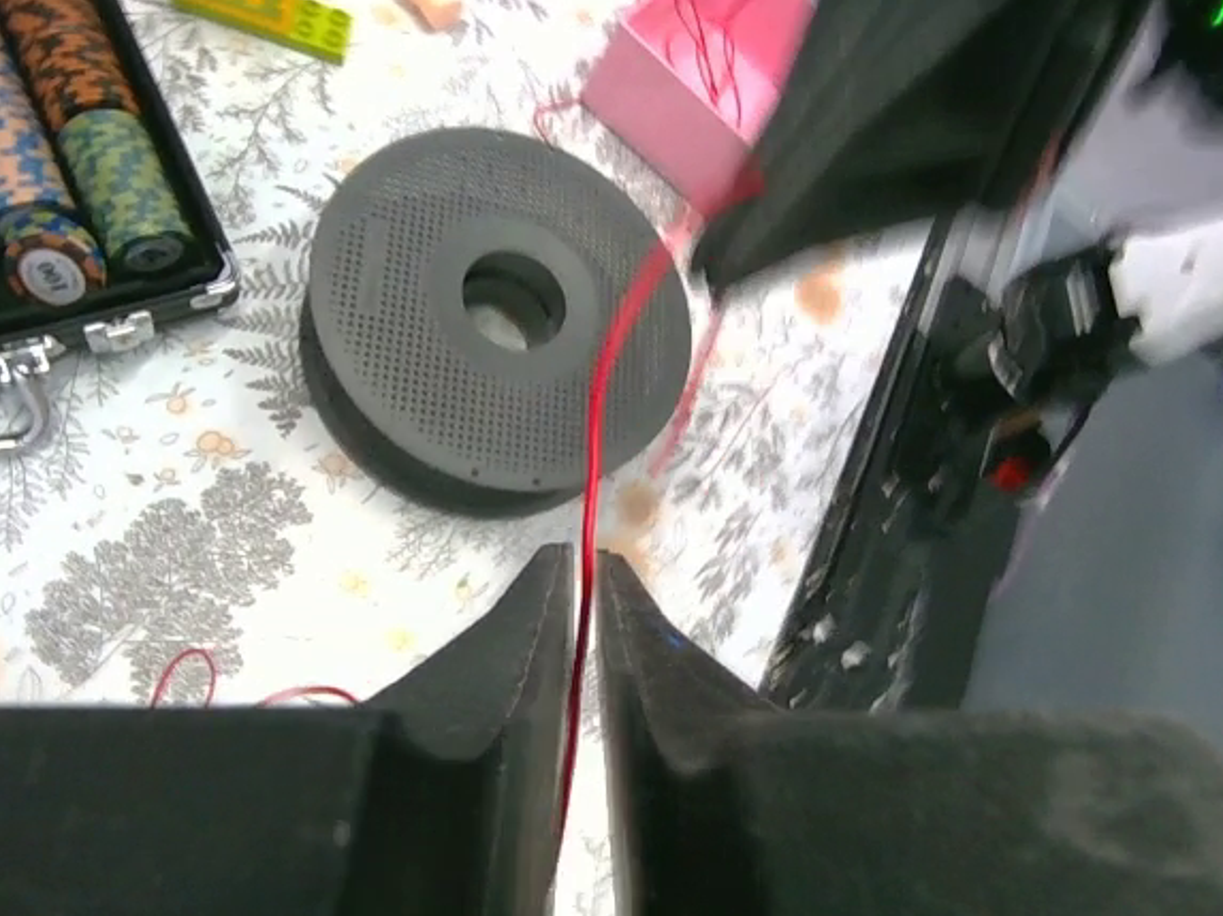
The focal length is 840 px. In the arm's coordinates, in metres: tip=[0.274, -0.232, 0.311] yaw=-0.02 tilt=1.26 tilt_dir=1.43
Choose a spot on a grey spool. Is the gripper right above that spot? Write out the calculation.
Grey spool: at (457, 225)
Where the gripper would land: (361, 702)
Error right in the image: about 0.013 m
Error up in the image: about 0.226 m
Image right, in the arm's axes = (cos(yaw), sin(yaw)) = (cos(-0.02), sin(-0.02)) = (1.000, -0.020)
Image up, in the arm's axes = (-sin(yaw), cos(yaw)) = (0.020, 1.000)
Move = error right * image right + error up * image up = 0.013 * (1.000, -0.020) + 0.226 * (0.020, 1.000) = (0.018, 0.226) m
Target = tip + move = (0.274, -0.232) + (0.018, 0.226) = (0.292, -0.006) m
Distance to move = sqrt(0.018^2 + 0.226^2) = 0.227 m
Lined up (within 0.02 m)? 0.227 >= 0.02, so no
